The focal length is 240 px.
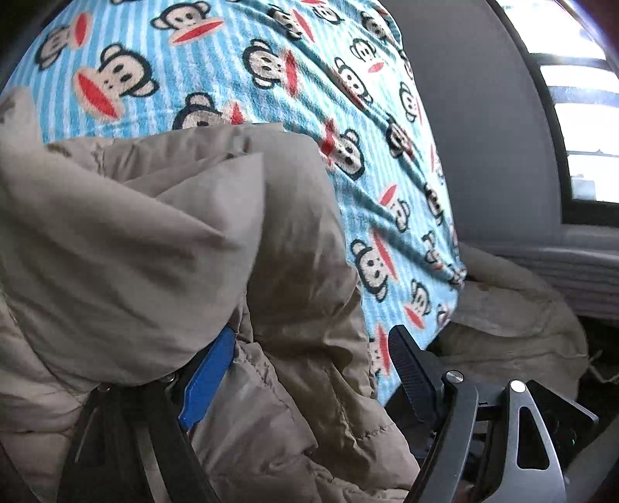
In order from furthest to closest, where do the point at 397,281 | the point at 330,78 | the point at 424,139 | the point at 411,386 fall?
the point at 424,139 → the point at 397,281 → the point at 330,78 → the point at 411,386

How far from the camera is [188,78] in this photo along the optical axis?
140 mm

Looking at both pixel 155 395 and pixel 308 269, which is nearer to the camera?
pixel 155 395

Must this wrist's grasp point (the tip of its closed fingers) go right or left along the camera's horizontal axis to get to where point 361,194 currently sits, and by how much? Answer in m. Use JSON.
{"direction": "right", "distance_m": 0.059}

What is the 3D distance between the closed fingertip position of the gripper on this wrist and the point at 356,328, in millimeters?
34

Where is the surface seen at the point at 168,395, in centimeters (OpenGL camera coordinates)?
(-5.0, -4.7, -6.3)

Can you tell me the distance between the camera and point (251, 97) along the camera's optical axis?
0.180 meters

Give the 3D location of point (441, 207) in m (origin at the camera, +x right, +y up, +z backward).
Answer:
(0.241, 0.103, -0.386)

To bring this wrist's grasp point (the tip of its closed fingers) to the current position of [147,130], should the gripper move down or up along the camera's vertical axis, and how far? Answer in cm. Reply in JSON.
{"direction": "up", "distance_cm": 13.5}

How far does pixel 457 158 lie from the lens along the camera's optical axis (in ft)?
2.031

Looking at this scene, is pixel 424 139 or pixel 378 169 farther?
pixel 424 139

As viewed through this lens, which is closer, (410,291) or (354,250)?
(354,250)

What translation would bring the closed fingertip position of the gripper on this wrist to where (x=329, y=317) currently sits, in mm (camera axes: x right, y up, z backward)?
(12, 1, -16)

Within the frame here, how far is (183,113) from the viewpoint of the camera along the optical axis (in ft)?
0.472

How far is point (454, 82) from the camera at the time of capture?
18.33 inches

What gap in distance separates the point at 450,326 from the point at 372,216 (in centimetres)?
56.8

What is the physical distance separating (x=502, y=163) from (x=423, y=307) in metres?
0.611

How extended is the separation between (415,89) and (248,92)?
1.214 ft

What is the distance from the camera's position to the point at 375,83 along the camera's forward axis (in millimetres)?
281

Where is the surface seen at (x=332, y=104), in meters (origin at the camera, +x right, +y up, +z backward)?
(0.025, 0.186, -0.233)

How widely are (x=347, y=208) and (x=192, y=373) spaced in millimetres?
223

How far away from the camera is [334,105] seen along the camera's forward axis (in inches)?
9.27

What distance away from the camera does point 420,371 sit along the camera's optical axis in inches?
3.22

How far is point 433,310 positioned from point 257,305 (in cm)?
34.6

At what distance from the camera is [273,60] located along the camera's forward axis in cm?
18.6

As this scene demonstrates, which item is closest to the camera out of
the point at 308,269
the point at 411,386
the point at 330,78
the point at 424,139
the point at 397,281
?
the point at 411,386

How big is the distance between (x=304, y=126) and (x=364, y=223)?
5.09 inches
